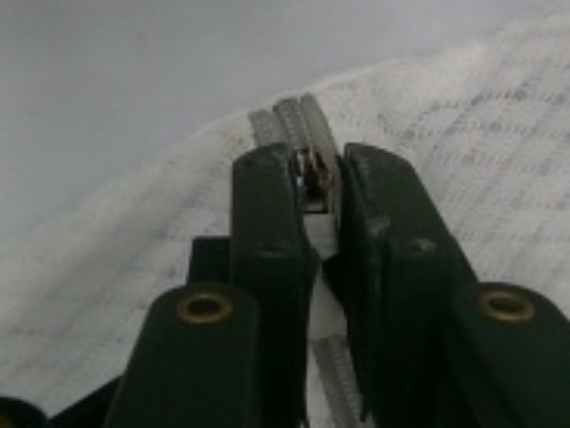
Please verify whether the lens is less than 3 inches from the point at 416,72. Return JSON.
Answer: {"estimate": false}
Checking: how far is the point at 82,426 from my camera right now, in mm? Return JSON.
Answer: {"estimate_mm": 63}
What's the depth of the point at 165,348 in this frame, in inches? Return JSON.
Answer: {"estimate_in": 2.5}
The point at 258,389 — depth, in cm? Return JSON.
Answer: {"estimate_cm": 6.2}
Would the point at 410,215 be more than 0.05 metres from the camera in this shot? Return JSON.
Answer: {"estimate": true}
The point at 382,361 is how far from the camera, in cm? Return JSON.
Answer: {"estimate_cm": 7.7}
